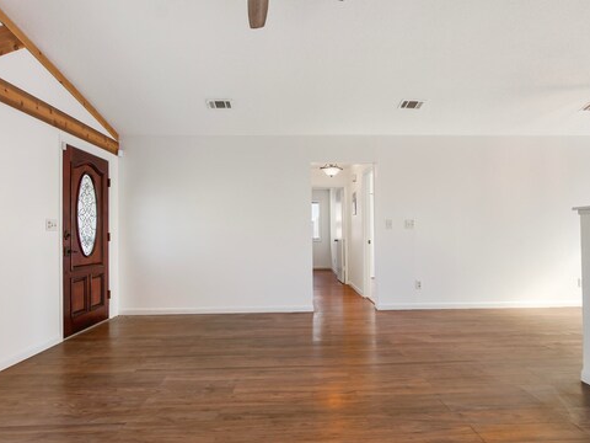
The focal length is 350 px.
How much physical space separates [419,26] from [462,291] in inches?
140

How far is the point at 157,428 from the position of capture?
205 centimetres

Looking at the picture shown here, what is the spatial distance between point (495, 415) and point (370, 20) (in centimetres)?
312

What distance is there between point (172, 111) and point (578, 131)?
5549 mm

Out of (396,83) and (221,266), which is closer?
(396,83)

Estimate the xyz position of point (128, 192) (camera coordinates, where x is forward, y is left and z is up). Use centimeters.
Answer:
(490, 231, 40)

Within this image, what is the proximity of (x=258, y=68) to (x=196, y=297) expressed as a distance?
10.2 ft

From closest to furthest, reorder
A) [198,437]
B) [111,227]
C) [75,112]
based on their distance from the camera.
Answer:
[198,437], [75,112], [111,227]

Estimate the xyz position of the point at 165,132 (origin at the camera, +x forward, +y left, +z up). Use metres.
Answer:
(4.87, 1.79, 1.23)

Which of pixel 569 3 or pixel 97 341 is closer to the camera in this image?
pixel 569 3

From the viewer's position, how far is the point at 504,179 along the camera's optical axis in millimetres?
4951

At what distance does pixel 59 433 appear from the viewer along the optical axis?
2.04 m

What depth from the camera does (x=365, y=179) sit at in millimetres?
5800

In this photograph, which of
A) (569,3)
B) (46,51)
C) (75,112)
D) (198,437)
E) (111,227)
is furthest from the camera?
(111,227)

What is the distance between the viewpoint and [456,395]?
2386 mm

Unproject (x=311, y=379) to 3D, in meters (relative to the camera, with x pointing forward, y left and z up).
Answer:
(2.68, -0.13, -1.22)

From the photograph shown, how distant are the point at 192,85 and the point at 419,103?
8.75ft

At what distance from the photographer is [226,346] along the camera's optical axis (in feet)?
11.5

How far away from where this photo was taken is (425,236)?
4.94 metres

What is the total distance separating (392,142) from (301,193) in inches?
59.1

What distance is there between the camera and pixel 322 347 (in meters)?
3.41

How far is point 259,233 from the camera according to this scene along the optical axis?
16.2ft

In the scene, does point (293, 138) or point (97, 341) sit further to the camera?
point (293, 138)
